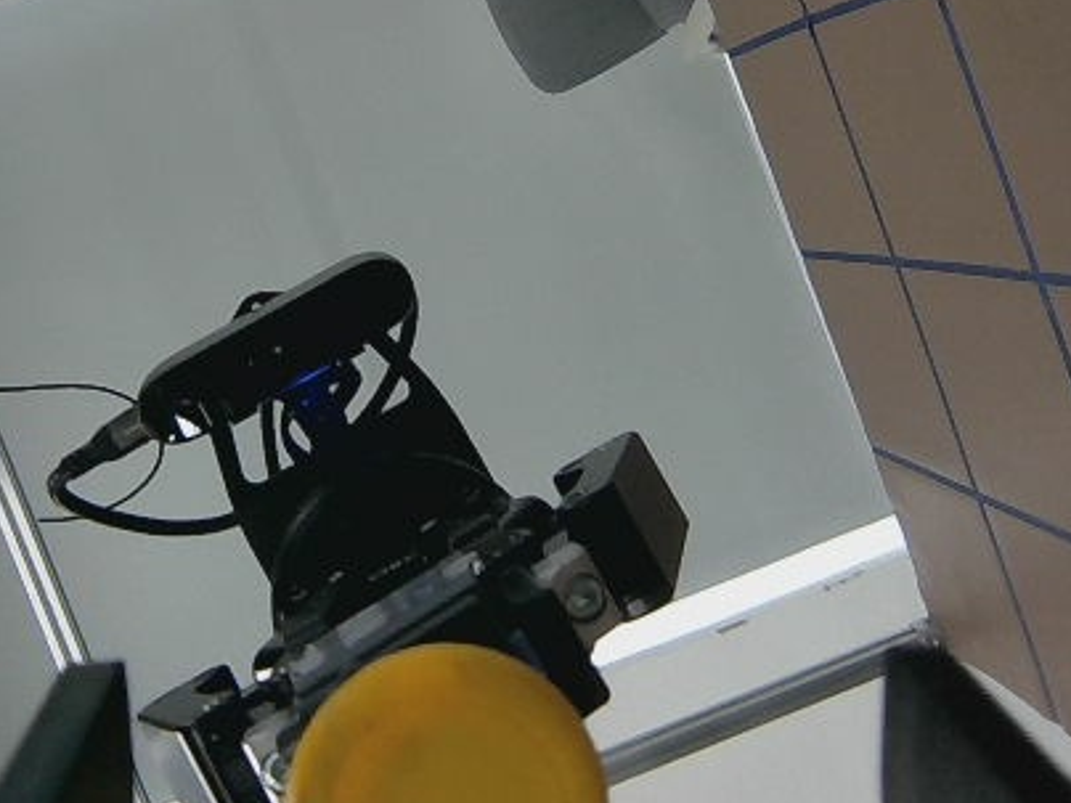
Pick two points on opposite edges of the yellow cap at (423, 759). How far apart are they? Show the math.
Physical span ≈ 4.8 cm
Endpoints: (295, 759), (597, 759)
Span in pixels = 597 - 295 = 302 px
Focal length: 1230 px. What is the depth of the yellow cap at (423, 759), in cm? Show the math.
Distance = focal length * physical span / span in pixels = 1230 * 4.8 / 302 = 19.5 cm
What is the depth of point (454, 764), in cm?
19.4
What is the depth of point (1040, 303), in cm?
93.5
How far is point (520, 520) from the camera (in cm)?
29.7
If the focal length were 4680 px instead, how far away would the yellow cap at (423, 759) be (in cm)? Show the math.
Distance = focal length * physical span / span in pixels = 4680 * 4.8 / 302 = 74.4 cm
